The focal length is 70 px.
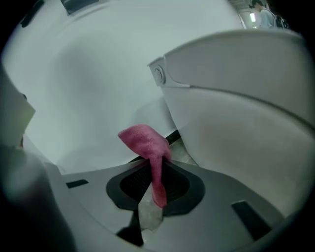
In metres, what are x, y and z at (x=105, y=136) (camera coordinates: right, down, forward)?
(-0.277, 0.067, 0.339)

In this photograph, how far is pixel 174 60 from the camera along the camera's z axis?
10.9cm

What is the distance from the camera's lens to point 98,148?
0.344 meters

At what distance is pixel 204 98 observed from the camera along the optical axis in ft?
0.361

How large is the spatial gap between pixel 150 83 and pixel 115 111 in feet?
0.695

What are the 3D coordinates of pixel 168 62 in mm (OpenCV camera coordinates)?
(21, -123, 123)

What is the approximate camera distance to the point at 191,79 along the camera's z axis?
108 mm

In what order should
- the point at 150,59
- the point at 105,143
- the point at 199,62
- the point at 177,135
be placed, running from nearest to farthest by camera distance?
the point at 199,62
the point at 150,59
the point at 105,143
the point at 177,135

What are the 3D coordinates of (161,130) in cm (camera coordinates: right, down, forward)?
(2.7, 3.8, 48.6)

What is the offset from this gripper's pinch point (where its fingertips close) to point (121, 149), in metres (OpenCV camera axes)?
(-0.214, 0.100, 0.308)

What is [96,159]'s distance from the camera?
0.363 metres

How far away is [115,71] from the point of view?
0.244 meters

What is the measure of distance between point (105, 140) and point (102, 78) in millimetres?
300

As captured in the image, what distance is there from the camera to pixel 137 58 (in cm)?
25.4

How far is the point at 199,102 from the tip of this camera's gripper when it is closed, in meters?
0.128

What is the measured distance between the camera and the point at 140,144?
4.10 inches

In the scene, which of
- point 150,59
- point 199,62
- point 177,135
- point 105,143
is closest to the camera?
point 199,62

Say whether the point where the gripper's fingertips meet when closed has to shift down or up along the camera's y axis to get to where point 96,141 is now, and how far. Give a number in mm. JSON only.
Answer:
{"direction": "down", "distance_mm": 41}

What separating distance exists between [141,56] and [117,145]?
1.558 feet

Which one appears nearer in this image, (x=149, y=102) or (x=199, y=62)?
(x=199, y=62)

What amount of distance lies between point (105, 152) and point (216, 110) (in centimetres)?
52.6

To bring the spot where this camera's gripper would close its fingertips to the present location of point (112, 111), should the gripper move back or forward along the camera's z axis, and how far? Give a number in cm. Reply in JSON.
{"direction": "forward", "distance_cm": 20.2}

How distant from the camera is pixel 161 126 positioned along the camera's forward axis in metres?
0.471

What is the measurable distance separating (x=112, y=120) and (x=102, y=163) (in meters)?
0.319

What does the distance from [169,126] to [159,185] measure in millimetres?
414

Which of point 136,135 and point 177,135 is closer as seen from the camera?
point 136,135

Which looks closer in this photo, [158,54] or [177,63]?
[177,63]
